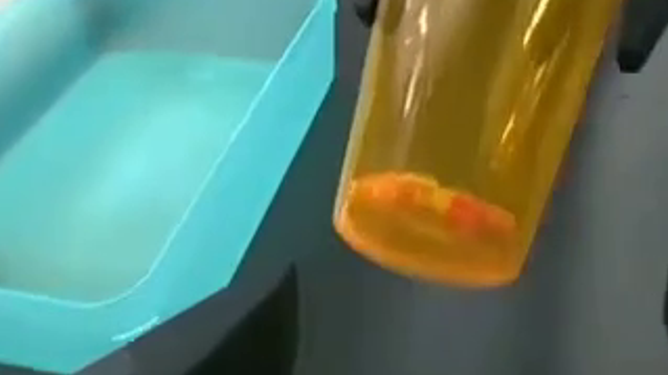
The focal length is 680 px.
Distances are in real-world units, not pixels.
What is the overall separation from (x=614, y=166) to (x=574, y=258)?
2.77 inches

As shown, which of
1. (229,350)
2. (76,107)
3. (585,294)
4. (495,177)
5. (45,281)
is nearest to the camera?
(229,350)

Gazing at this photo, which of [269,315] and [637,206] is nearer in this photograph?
[269,315]

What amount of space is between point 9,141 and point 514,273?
37.7cm

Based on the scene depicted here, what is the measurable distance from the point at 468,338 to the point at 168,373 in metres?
0.233

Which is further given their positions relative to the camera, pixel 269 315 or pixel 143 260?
pixel 143 260

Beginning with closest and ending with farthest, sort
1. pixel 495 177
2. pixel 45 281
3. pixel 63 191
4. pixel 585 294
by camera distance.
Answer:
pixel 495 177 → pixel 585 294 → pixel 45 281 → pixel 63 191

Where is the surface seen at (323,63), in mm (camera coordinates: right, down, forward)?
(-5, -73, 403)

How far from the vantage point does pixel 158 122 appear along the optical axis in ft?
1.394

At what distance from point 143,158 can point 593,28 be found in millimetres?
333

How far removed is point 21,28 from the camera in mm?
430

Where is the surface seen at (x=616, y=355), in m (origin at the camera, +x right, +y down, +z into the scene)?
(0.117, 0.070, 0.270)

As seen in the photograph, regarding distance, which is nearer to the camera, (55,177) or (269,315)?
(269,315)

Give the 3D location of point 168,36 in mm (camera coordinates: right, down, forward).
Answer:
(-109, -101, 469)

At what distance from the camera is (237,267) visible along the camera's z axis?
334 millimetres

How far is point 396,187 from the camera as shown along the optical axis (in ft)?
0.377

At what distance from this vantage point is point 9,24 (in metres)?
0.420

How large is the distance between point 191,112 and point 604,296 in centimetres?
26.5

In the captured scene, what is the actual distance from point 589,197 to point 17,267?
286 mm

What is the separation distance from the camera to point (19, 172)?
406 millimetres

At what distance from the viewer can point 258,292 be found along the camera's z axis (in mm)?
93

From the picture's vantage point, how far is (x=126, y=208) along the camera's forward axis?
373mm

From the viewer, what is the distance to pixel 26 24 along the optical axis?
1.413ft
